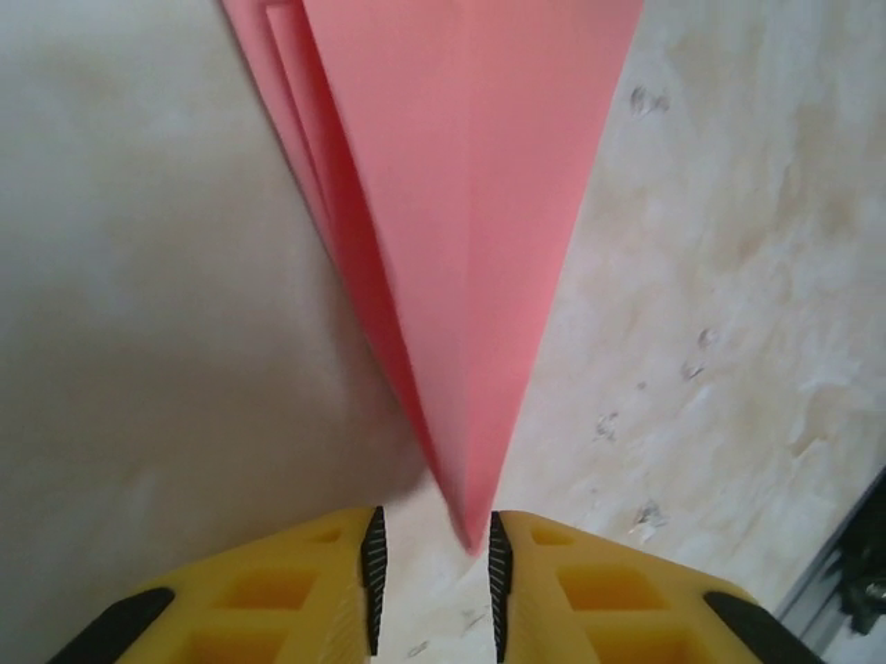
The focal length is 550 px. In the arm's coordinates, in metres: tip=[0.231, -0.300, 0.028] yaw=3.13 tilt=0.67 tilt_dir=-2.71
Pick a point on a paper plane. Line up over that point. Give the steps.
Paper plane: at (469, 209)
Where the gripper would land: (393, 500)
Gap right in the picture ≈ 0.015 m
Gap up in the picture ≈ 0.055 m
Picture right, in the arm's axes = (cos(yaw), sin(yaw)) = (cos(3.13), sin(3.13)) = (-1.000, 0.012)
Picture up, in the arm's axes = (-sin(yaw), cos(yaw)) = (-0.012, -1.000)
Move = gap right × picture right + gap up × picture up = 0.015 × (-1.000, 0.012) + 0.055 × (-0.012, -1.000) = (-0.016, -0.055) m
Goal = tip + move = (0.231, -0.300) + (-0.016, -0.055) = (0.215, -0.355) m
Distance to move = √((-0.016)² + (-0.055)²) = 0.057 m
Lined up to begin with (within 0.02 m)? 0.057 ≥ 0.02, so no
